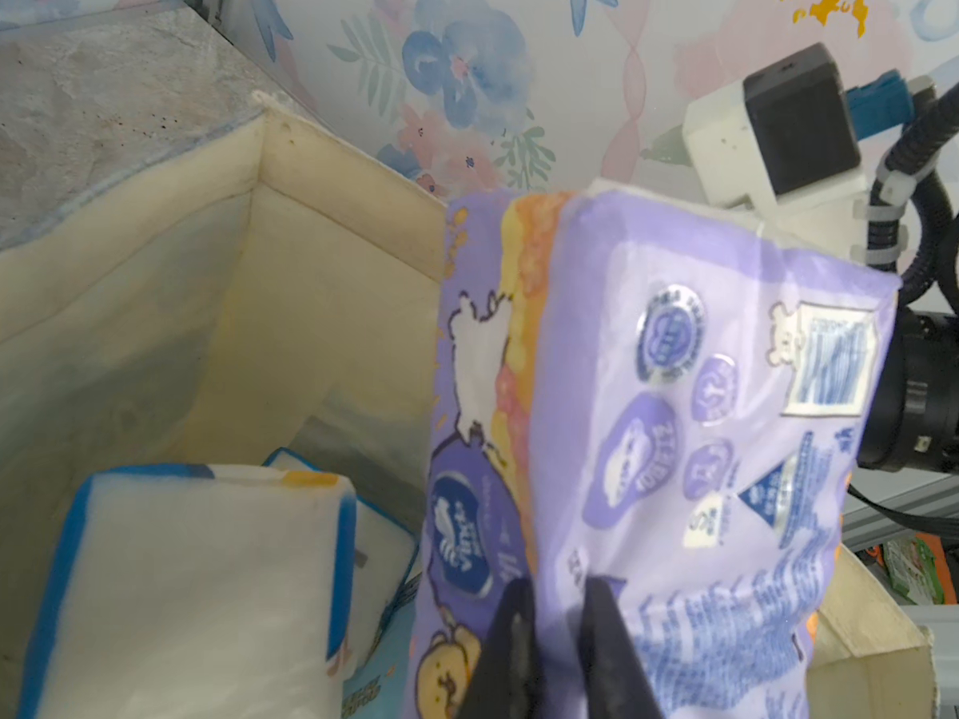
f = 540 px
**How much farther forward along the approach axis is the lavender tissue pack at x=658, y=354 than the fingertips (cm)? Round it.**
1 centimetre

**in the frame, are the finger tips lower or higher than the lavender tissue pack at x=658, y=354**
Lower

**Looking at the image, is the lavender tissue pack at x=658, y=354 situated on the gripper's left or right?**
Right

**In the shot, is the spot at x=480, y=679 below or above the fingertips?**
Below

